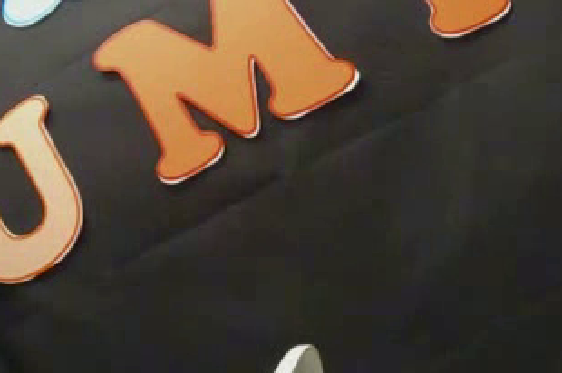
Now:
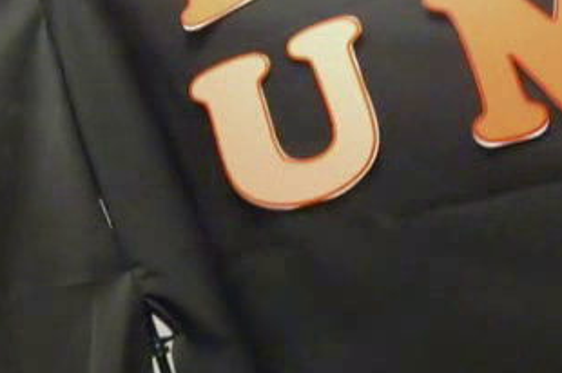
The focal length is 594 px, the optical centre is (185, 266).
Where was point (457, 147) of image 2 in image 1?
[149, 191]
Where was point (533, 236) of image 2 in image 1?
[243, 254]
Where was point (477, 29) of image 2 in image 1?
[144, 78]
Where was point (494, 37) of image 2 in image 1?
[159, 80]
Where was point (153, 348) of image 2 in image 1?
out of view
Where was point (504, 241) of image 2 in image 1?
[218, 265]
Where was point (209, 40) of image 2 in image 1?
out of view
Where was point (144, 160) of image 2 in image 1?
out of view
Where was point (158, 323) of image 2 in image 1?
out of view
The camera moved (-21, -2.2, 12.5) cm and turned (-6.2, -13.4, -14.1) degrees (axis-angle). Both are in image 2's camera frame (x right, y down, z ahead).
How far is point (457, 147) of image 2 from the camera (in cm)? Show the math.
In image 1: (149, 191)
Lens distortion: too large to triangulate
Depth by eye ≈ 88.2 cm
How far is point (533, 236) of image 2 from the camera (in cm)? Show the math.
In image 1: (243, 254)
Lens distortion: too large to triangulate
Depth by eye ≈ 83.4 cm
